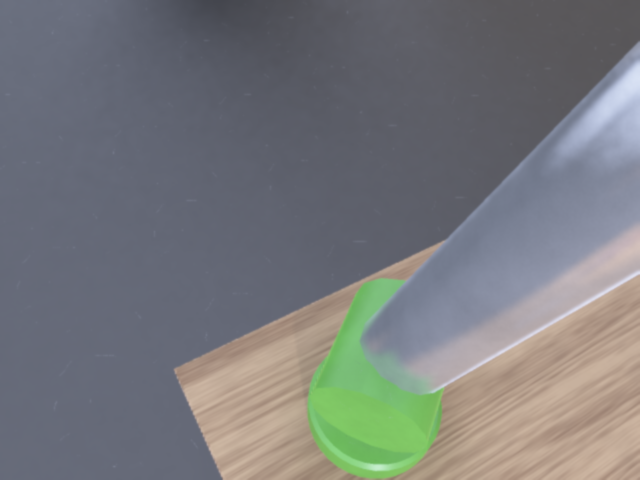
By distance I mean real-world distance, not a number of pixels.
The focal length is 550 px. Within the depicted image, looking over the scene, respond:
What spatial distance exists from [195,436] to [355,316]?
1024 mm

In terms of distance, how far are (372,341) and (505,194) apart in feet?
0.573

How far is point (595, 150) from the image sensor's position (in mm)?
212

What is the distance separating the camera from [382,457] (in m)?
0.489

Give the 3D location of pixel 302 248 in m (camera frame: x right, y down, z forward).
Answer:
(-0.053, 0.026, 1.686)

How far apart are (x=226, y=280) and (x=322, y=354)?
3.461 ft

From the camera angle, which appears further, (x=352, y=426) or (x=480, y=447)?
(x=480, y=447)

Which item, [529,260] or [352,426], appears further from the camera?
[352,426]

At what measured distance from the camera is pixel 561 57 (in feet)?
7.777

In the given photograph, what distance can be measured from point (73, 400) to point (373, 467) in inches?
44.02

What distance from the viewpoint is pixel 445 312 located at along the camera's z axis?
317mm

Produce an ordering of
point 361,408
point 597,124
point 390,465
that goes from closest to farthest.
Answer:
point 597,124
point 361,408
point 390,465

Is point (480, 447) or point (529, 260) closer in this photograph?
point (529, 260)

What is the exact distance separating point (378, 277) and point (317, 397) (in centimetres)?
23.8

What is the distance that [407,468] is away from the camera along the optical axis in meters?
0.505

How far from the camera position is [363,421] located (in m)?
0.432

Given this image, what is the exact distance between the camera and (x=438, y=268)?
0.319 metres

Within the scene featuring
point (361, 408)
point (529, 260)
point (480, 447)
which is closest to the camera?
point (529, 260)

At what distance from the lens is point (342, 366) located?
0.416m

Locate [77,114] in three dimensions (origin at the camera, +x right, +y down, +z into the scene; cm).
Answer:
(-87.6, -45.3, 199.6)

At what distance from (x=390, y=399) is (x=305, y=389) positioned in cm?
18.4

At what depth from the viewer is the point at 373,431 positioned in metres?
0.440

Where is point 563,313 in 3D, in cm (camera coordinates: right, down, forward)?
(12.5, 3.8, 28.3)
